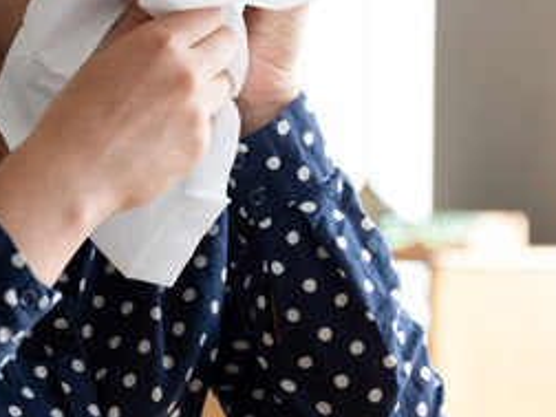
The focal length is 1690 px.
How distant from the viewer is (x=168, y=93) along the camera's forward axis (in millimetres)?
1006

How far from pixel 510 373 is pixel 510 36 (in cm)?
83

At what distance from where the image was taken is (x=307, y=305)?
1172mm

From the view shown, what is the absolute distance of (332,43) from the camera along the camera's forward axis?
326 cm

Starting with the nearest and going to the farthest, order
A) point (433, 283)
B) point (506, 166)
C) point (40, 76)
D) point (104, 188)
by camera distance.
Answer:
point (104, 188)
point (40, 76)
point (433, 283)
point (506, 166)

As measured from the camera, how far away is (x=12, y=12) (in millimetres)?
1150

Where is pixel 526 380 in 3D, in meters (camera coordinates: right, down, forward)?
(0.37, 0.26, 2.58)

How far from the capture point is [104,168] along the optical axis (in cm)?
96

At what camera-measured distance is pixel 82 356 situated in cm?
115

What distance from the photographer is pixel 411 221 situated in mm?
2750

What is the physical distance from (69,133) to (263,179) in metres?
0.26

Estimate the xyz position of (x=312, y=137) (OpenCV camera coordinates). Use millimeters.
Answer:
(24, -51, 1222)

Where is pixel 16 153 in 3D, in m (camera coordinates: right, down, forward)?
(-0.15, -0.03, 0.95)

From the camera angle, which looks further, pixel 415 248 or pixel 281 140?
pixel 415 248

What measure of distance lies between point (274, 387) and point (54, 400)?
0.52 ft

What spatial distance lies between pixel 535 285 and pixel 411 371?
1417 millimetres

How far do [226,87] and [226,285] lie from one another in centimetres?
20

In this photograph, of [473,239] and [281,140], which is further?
[473,239]

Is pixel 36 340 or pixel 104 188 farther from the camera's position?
pixel 36 340

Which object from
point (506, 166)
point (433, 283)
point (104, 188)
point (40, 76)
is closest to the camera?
point (104, 188)

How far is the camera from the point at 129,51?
1.01 m

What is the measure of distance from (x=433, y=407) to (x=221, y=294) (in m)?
0.17

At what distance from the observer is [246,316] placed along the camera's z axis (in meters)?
1.20
